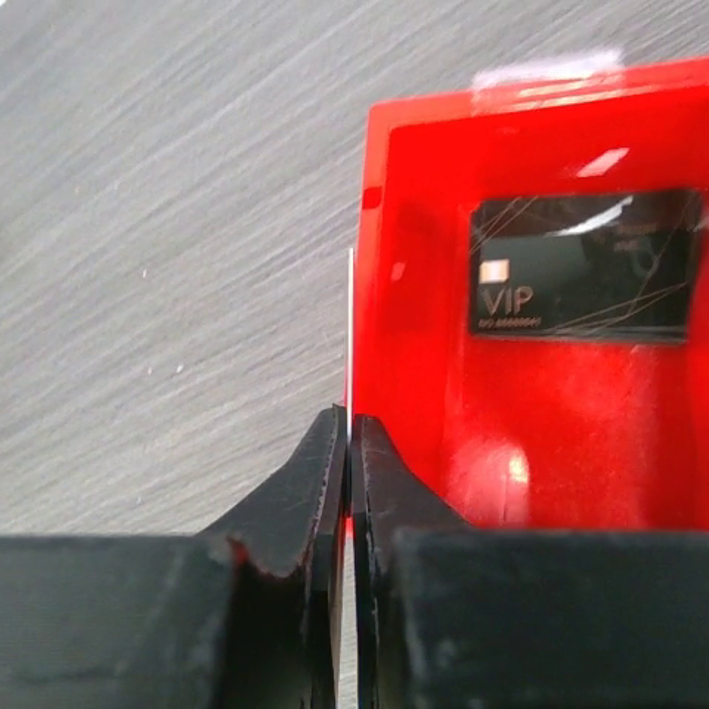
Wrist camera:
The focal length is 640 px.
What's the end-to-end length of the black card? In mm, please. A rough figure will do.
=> Approx. 85 millimeters.
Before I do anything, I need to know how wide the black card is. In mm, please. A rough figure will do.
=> Approx. 57 millimeters.
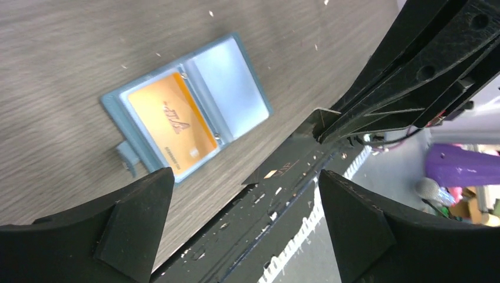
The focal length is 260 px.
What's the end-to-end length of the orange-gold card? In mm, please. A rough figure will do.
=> Approx. 85 millimeters.
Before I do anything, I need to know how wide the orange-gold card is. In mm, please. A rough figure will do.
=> Approx. 53 millimeters.
